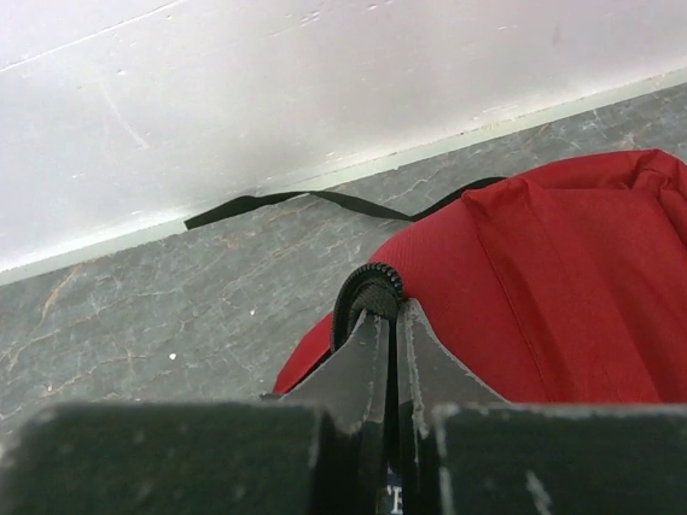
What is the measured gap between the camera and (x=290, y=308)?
54.1 cm

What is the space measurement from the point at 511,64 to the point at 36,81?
42.3 cm

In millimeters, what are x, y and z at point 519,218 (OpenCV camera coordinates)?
(143, -31, 409)

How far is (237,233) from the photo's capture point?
60.7 centimetres

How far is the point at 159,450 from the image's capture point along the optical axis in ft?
0.112

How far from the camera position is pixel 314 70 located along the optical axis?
478 mm

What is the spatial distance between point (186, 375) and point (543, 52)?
47.7 centimetres

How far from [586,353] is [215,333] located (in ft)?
1.212

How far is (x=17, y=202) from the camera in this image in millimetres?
619

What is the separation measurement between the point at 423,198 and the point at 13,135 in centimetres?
39.9

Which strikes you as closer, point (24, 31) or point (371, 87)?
point (24, 31)

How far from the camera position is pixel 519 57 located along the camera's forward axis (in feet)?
1.562

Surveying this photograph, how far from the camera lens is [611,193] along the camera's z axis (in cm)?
39.9

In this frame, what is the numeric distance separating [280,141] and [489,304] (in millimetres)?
292

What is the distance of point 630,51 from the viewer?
18.64 inches

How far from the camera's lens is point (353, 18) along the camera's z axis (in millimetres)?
432

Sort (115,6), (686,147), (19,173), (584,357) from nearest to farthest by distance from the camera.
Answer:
(584,357) < (115,6) < (686,147) < (19,173)

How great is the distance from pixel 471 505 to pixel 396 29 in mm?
466

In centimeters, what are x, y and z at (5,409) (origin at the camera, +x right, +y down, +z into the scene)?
(-37.5, 17.0, 62.7)

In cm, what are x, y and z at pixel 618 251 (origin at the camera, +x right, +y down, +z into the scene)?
(20.9, -0.5, 37.5)

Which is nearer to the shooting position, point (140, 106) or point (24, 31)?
point (24, 31)

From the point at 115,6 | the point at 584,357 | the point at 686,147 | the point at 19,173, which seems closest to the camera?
the point at 584,357
